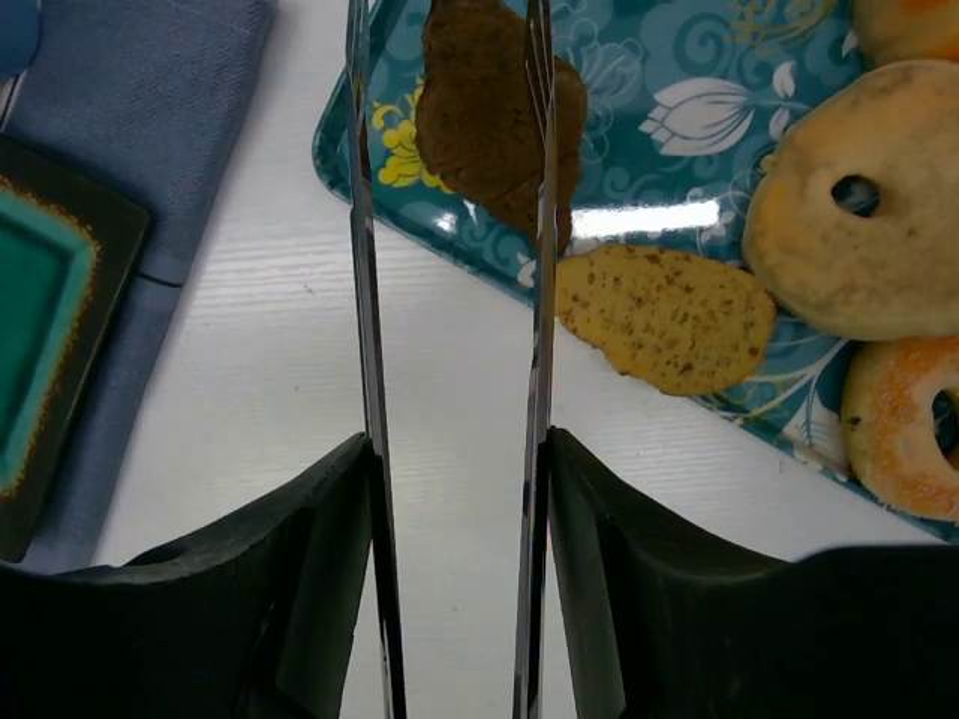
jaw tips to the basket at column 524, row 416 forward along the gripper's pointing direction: Not found
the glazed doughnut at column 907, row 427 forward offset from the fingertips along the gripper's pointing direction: 5.8 cm
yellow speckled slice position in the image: column 667, row 315
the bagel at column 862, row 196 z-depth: 25.5 cm
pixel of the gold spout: No gold spout in view
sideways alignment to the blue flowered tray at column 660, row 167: Right by 8.8 cm
